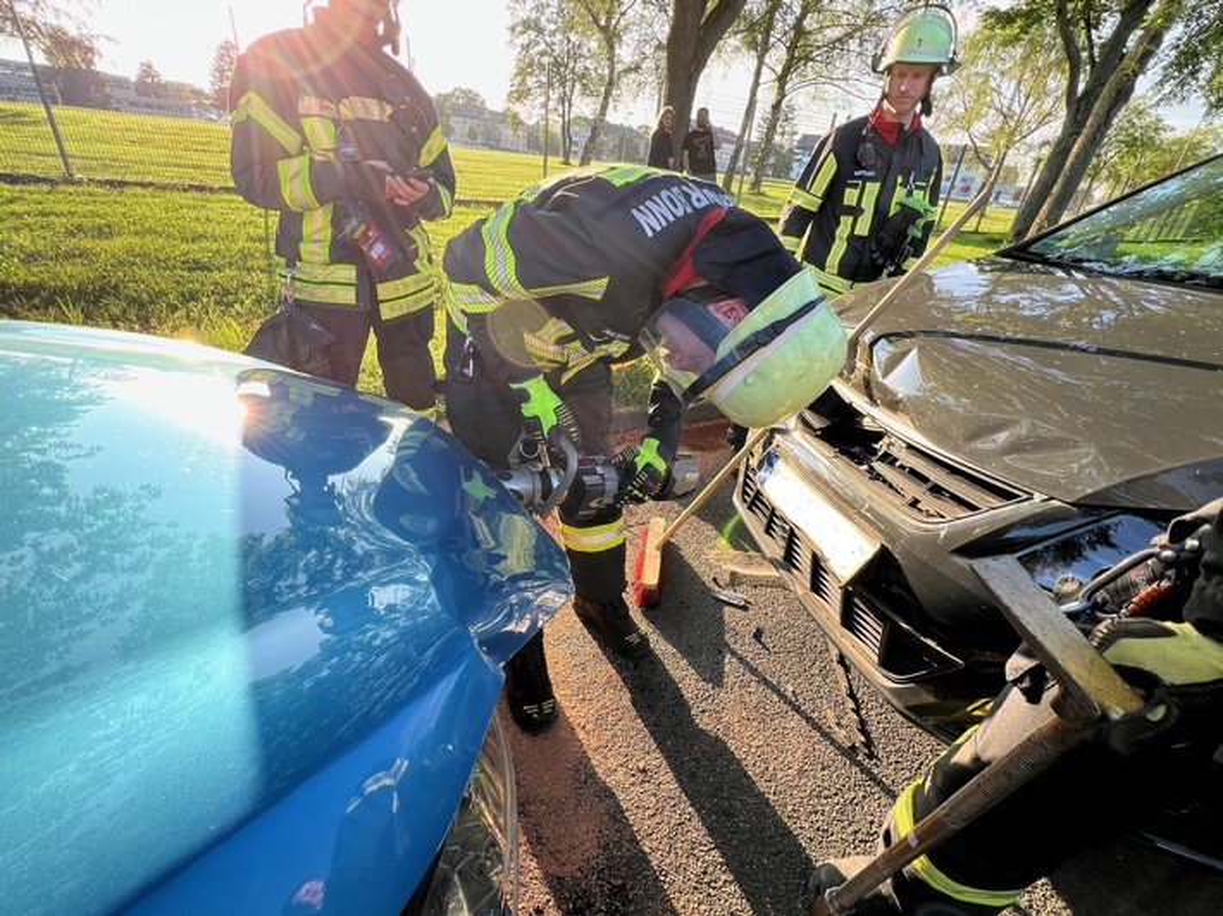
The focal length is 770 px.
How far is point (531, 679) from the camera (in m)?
1.703
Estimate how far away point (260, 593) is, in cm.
89.4
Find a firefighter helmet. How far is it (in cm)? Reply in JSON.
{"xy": [750, 353], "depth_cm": 124.4}
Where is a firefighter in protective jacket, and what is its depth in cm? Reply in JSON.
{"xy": [572, 336], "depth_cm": 162.2}
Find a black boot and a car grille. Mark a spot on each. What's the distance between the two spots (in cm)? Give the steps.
Black boot: pixel (529, 687), depth ≈ 171.1 cm
Car grille: pixel (906, 472), depth ≈ 166.4 cm
Gap in the image plane ≈ 94.6 cm
Depth gap = 171.1 − 166.4 = 4.7 cm
Straight-line distance = √(gap in the image plane² + depth gap²) = √(94.6² + 4.7²) = 94.7 cm
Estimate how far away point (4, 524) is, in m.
0.892
